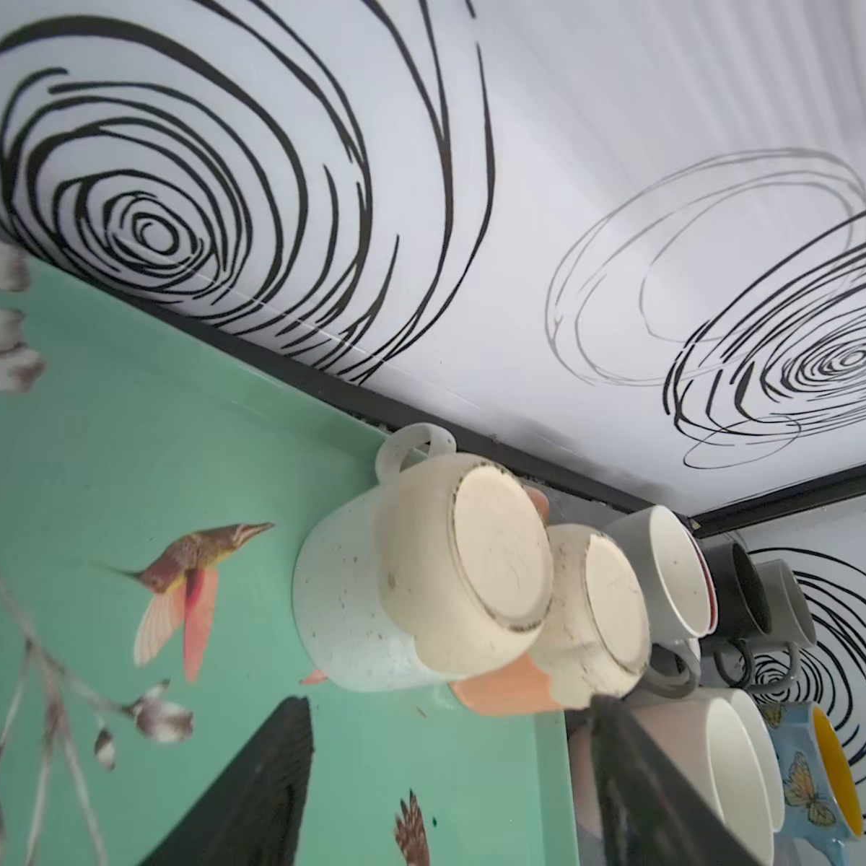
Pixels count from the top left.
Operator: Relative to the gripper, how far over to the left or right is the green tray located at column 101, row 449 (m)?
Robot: 0.138 m left.
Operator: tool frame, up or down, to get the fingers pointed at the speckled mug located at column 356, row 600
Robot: Down.
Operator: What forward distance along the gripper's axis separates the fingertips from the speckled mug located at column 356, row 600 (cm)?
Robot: 8.3 cm.
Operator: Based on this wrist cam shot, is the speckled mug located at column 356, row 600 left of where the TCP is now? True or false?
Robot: True.
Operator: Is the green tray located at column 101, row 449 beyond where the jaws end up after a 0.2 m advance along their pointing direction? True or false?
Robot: False.
